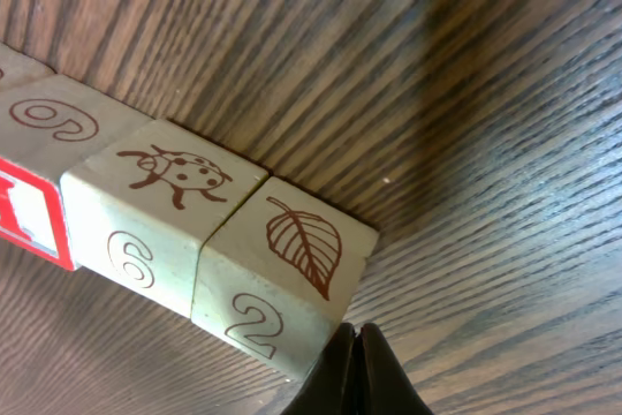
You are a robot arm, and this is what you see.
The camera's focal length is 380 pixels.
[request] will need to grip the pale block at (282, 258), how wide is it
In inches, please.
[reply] 1.2in
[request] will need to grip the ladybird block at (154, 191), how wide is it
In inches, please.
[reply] 1.3in
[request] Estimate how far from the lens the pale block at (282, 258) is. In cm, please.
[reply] 8.0cm
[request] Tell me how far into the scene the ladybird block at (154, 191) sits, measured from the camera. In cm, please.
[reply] 8.0cm
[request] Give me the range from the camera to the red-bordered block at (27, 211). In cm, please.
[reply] 8.4cm
